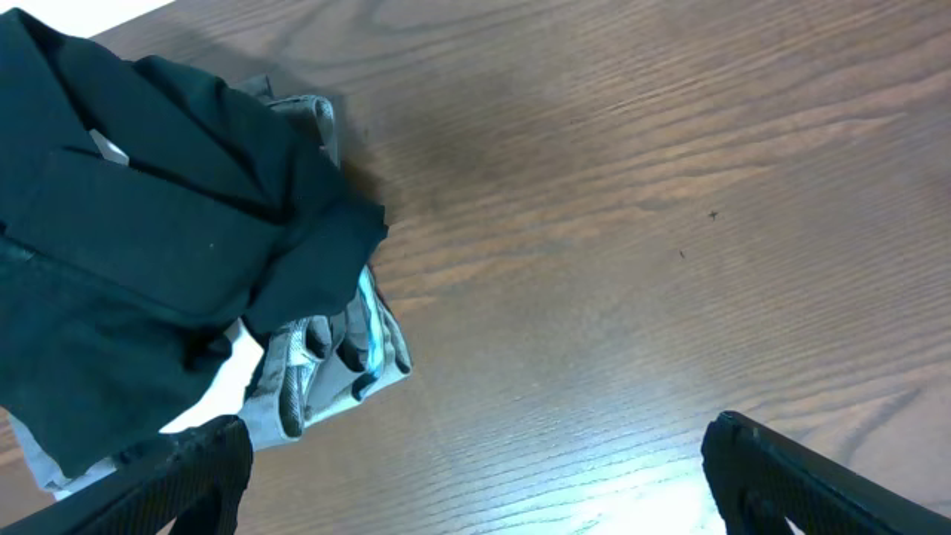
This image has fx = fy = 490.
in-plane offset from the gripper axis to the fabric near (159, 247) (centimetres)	16.2 to the left / 2.5 down
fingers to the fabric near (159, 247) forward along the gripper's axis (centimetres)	15.2
